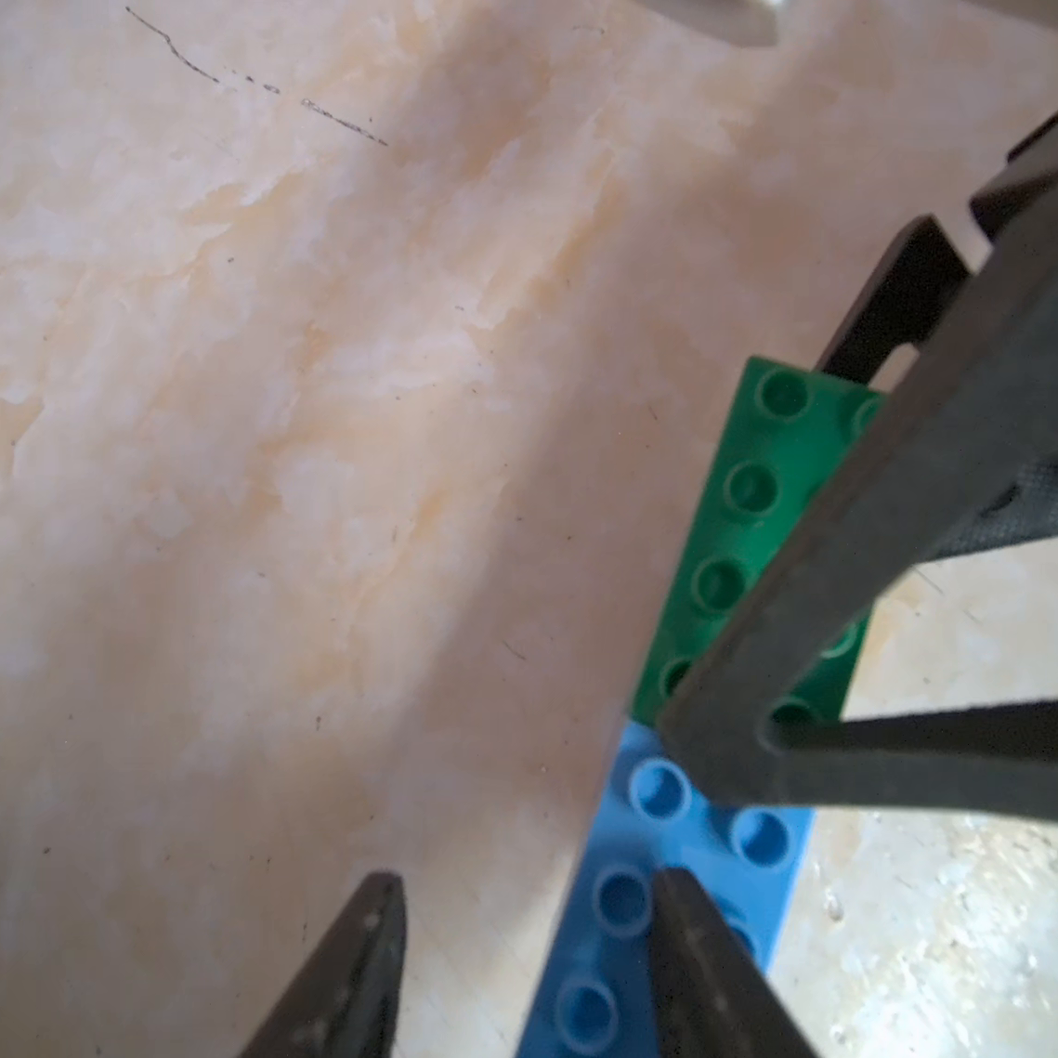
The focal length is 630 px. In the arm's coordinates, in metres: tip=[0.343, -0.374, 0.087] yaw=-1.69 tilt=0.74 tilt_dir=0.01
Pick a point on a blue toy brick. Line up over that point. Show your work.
Blue toy brick: at (589, 1050)
Spot straight below the gripper: (556, 824)
Error right in the picture: about 0.009 m
Error up in the picture: about -0.019 m
Picture right, in the arm's axes = (cos(yaw), sin(yaw)) = (cos(-1.69), sin(-1.69)) = (-0.119, -0.993)
Picture up, in the arm's axes = (-sin(yaw), cos(yaw)) = (0.993, -0.119)
Move = error right * picture right + error up * picture up = 0.009 * (-0.119, -0.993) + (-0.019) * (0.993, -0.119) = (-0.020, -0.007) m
New position = tip + move = (0.343, -0.374) + (-0.020, -0.007) = (0.323, -0.381) m
Distance to move = sqrt((-0.020)^2 + (-0.007)^2) = 0.021 m
Lined up to begin with (within 0.02 m)? 0.021 >= 0.02, so no
